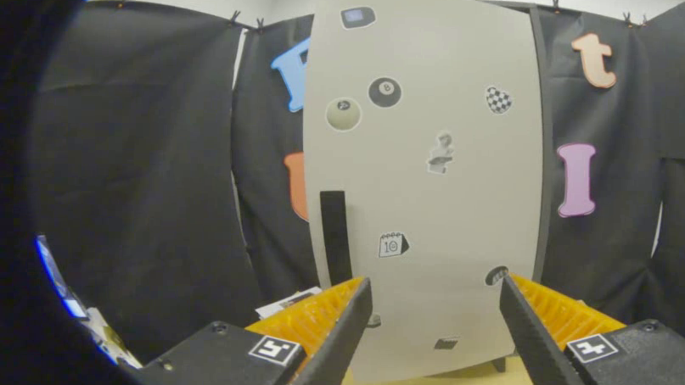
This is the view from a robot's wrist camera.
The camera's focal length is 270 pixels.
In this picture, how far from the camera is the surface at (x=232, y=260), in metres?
1.163 metres

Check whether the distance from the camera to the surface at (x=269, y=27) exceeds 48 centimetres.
yes

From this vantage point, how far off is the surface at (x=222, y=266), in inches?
44.0 inches

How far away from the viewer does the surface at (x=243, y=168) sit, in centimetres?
117.3 centimetres

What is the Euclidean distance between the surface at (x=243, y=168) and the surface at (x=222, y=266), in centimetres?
51.0 centimetres

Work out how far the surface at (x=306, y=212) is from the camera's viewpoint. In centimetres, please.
109.2 centimetres

